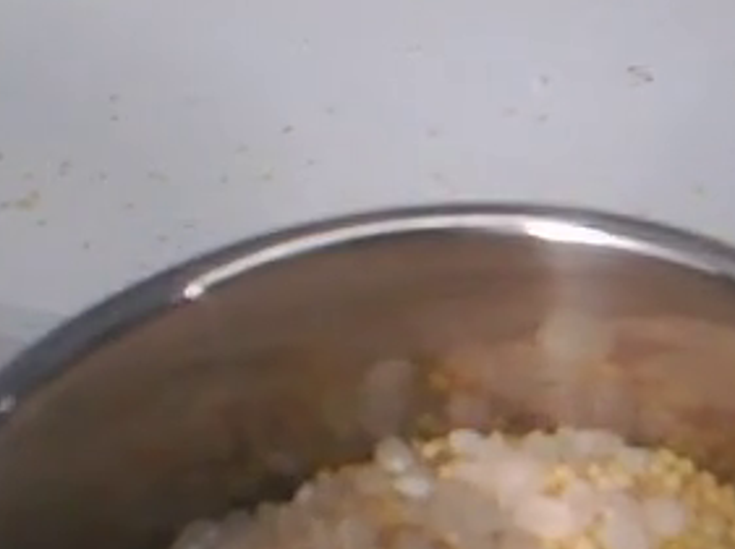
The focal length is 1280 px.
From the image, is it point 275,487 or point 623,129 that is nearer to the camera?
point 275,487

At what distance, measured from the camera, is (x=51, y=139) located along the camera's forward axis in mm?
265

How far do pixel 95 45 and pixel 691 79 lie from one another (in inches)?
5.26

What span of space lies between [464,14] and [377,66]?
30 millimetres

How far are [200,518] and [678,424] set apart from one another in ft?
0.128

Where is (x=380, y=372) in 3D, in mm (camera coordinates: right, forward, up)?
(1, 105, -8)

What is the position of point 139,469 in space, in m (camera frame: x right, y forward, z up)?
(-0.018, 0.101, -0.015)

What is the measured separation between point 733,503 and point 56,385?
0.052m

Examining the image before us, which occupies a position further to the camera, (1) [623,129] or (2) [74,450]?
(1) [623,129]

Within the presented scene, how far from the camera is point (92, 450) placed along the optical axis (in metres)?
0.099

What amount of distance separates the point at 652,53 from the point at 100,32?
0.127m

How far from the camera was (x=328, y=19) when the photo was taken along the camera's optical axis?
0.301 metres

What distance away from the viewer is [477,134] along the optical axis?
0.835ft

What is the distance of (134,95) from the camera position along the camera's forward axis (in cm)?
27.8

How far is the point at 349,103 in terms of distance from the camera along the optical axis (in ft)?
0.879

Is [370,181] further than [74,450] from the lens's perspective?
Yes

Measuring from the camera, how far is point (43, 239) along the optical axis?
235 millimetres

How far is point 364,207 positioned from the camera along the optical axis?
235 mm

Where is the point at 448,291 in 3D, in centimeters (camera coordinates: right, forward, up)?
(0.7, 10.3, -0.1)

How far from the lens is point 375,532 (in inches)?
3.89

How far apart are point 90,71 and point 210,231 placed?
0.074 meters
